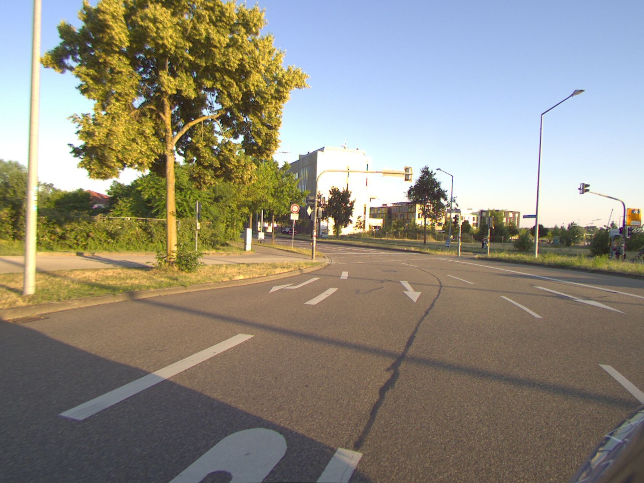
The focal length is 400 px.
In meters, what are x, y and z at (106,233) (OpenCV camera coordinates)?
(-12.27, -0.45, 22.03)

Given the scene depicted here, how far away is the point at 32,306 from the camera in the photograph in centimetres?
674

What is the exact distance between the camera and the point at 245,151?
14887 mm

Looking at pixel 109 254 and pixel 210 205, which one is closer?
pixel 109 254

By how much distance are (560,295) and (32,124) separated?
13.1m

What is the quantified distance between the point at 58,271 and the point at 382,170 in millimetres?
19409

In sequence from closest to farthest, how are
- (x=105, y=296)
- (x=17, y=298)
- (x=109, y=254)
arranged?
1. (x=17, y=298)
2. (x=105, y=296)
3. (x=109, y=254)

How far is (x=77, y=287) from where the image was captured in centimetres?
880

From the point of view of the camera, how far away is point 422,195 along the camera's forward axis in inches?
2241

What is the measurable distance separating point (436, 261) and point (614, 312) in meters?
15.5

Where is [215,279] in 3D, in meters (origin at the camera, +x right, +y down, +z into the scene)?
(-3.03, 1.04, 11.18)

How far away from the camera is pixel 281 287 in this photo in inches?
429

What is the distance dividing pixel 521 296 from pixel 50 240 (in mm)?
22159

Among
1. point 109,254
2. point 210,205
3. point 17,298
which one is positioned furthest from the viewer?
point 210,205

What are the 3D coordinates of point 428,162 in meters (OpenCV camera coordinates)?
(14.84, -10.70, 57.36)

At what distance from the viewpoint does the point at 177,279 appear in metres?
10.8

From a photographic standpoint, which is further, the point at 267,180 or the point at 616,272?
the point at 267,180

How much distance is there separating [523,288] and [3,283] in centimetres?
1394

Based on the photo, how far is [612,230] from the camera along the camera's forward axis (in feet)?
144

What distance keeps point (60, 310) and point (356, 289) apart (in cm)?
707

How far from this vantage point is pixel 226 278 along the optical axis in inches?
458

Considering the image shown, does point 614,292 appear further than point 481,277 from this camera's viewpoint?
No

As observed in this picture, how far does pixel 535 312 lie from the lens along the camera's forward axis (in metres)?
8.33
